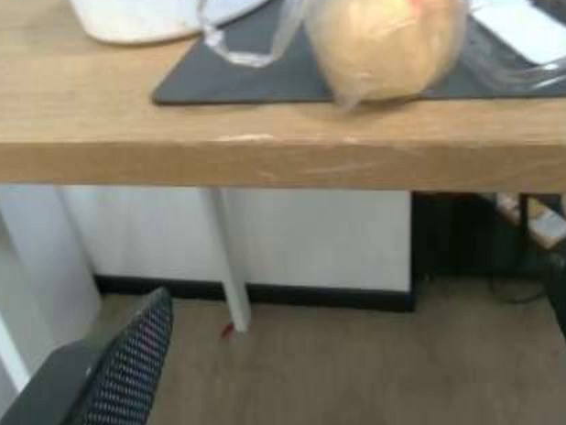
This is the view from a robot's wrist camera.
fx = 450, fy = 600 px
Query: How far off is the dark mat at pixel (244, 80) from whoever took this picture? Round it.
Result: The dark mat at pixel (244, 80) sits about 11 in away.
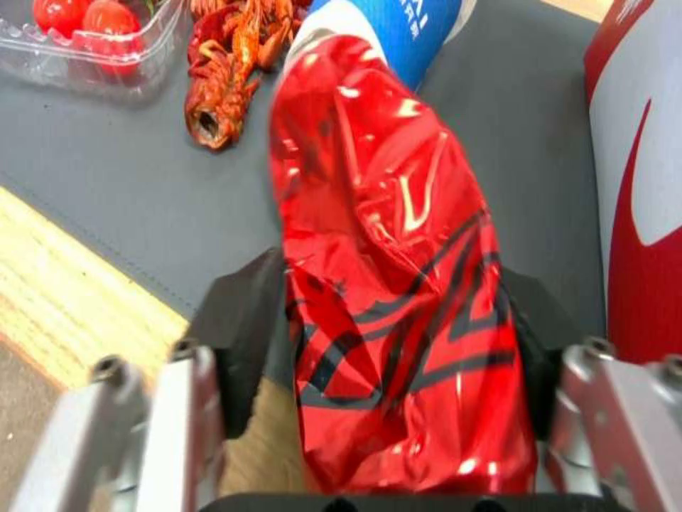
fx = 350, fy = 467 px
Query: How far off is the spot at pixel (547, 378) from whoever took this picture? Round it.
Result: The spot at pixel (547, 378) sits about 3 in away.
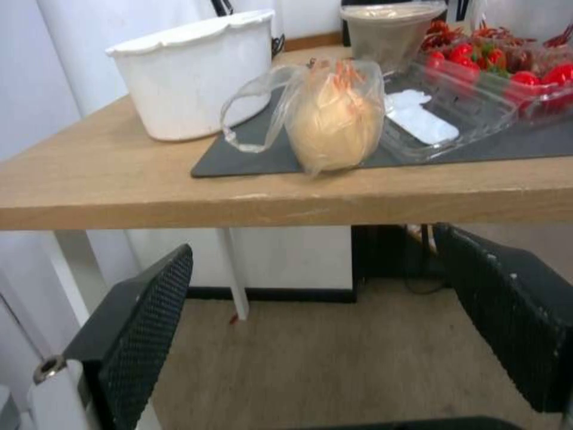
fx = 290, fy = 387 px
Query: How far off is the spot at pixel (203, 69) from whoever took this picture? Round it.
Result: The spot at pixel (203, 69) sits about 13 in away.
